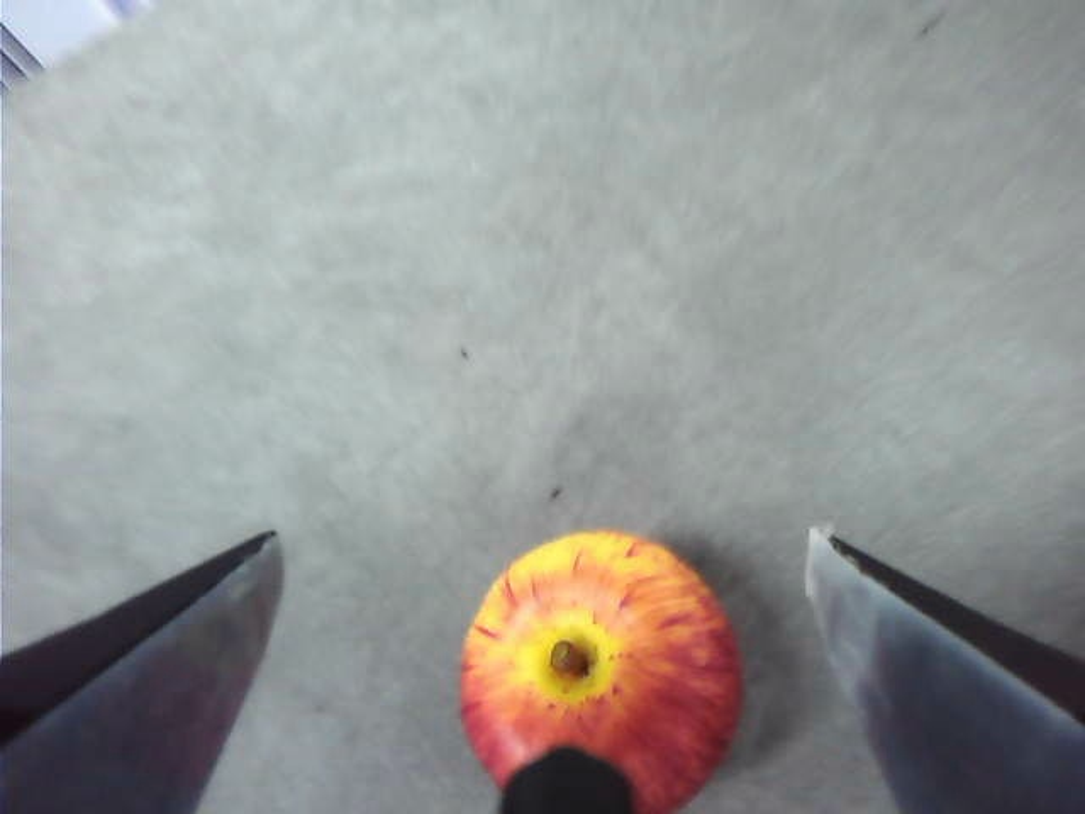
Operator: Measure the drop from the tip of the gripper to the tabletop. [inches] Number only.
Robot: 4.6
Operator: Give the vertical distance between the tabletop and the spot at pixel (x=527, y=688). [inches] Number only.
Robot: 2.4
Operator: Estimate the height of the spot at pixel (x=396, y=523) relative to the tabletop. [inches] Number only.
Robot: 0.0
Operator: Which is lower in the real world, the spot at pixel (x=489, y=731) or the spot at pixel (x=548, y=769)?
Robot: spot at pixel (x=489, y=731)
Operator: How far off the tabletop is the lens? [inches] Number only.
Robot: 9.7
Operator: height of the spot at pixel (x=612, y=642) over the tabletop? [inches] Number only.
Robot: 2.5
